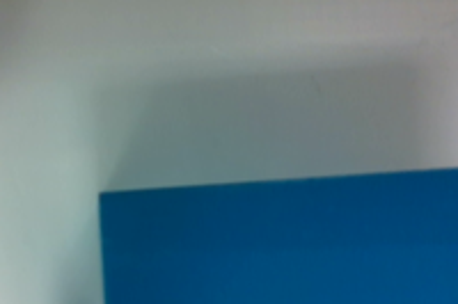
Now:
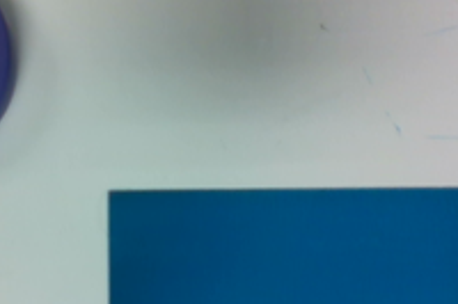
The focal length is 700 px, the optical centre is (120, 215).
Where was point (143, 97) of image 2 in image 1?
[178, 1]
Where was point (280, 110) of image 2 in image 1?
[415, 28]
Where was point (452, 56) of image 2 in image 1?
out of view
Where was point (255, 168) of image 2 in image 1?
[372, 126]
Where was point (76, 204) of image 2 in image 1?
[61, 188]
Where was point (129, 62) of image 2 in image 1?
out of view
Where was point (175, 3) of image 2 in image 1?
out of view
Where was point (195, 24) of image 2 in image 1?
out of view
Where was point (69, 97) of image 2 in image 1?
out of view
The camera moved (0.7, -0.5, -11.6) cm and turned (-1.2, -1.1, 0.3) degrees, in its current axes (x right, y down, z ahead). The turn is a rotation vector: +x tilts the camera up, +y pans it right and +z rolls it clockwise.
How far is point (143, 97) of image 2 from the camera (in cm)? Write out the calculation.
Same point in image 1: (178, 1)
Lens distortion: small
Without the rotation = (178, 1) rotated by (1.2, 1.1, -0.3) degrees = (191, -16)
Disparity in y = -16 - 97 = -113 px
Pixels from centre = -16 - 215 = -231 px
Depth = (focal length * move down - pixels from centre * move ahead) / disparity = (700 * (-0.5) - (-231) * (-11.6)) / (-113) = (-350 - 2679.6) / (-113) = -3029.6 / (-113) = 26.8 cm
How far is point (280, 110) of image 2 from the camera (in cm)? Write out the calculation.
Same point in image 1: (415, 28)
Lens distortion: small
Without the rotation = (415, 28) rotated by (1.2, 1.1, -0.3) degrees = (432, 9)
Disparity in x = 432 - 280 = 152 px
Pixels from centre = 432 - 120 = 312 px
Depth = (focal length * move right - pixels from centre * move ahead) / disparity = (700 * 0.7 - 312 * (-11.6)) / 152 = (490 - (-3619.2)) / 152 = 4109.2 / 152 = 27.0 cm
